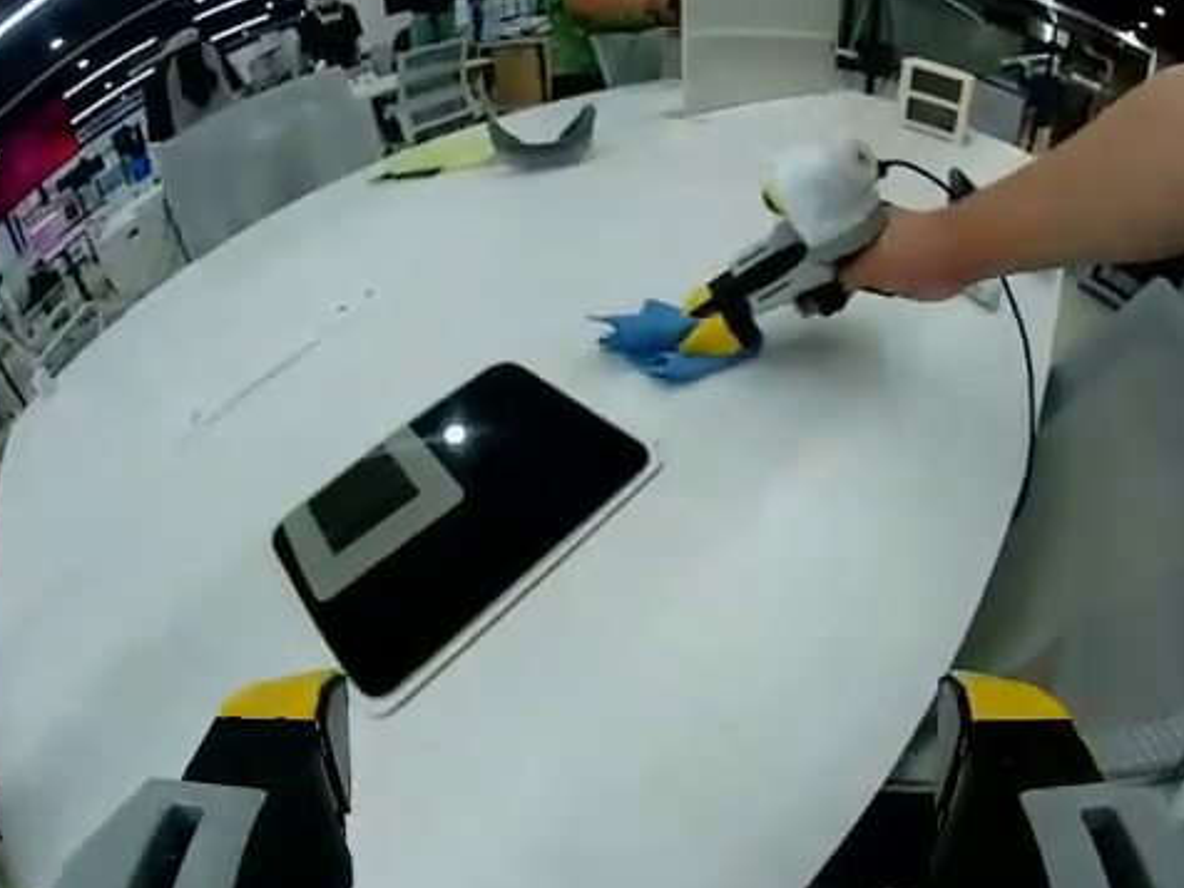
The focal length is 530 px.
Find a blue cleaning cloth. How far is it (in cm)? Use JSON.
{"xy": [645, 337], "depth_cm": 38.2}
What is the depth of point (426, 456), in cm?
34.5
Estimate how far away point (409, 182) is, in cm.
75.8
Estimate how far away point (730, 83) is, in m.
0.956
